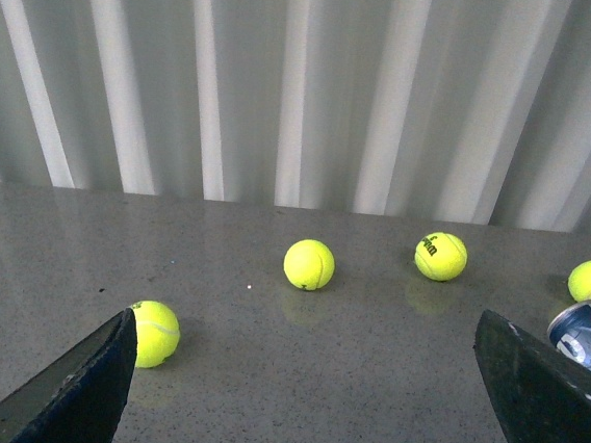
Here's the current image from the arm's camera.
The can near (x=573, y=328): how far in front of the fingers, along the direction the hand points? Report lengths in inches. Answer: Approximately 8.3 inches
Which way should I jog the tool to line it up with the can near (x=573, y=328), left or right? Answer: Right
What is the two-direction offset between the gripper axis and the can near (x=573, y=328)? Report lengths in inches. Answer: 10.9 inches right; 7.5 inches down
